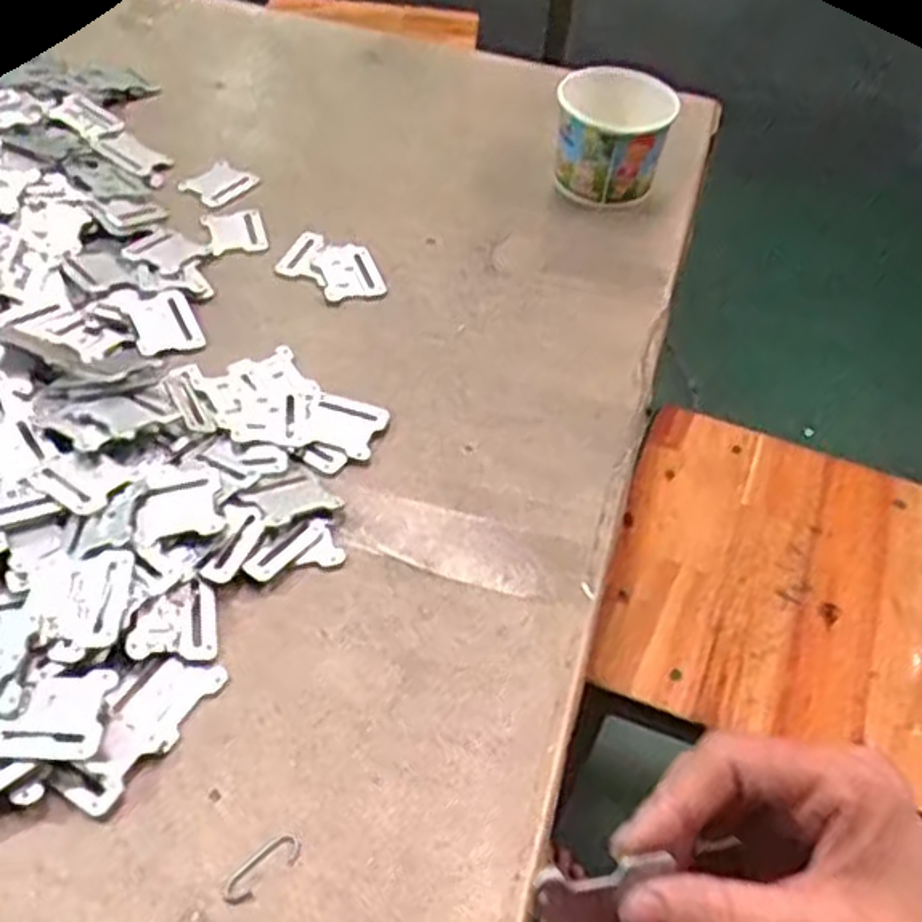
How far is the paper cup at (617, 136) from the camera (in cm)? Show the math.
Endpoints: (615, 66), (615, 205)
Physical size ≈ 10.9 cm
Size in pixels = 205 − 66 = 139 px
Focal length ≈ 970 px
Depth = focal length × physical size / size in pixels = 970 × 10.9 / 139 = 76.1 cm
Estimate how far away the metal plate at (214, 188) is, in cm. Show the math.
Endpoints: (178, 189), (259, 178)
Physical size ≈ 6.4 cm
Size in pixels = √((259 − 178)² + (189 − 178)²) = 82 px
Depth = focal length × physical size / size in pixels = 970 × 6.4 / 82 = 75.7 cm
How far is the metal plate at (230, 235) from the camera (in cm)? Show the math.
Endpoints: (208, 238), (265, 230)
Physical size ≈ 4.3 cm
Size in pixels = √((265 − 208)² + (238 − 230)²) = 58 px
Depth = focal length × physical size / size in pixels = 970 × 4.3 / 58 = 71.9 cm
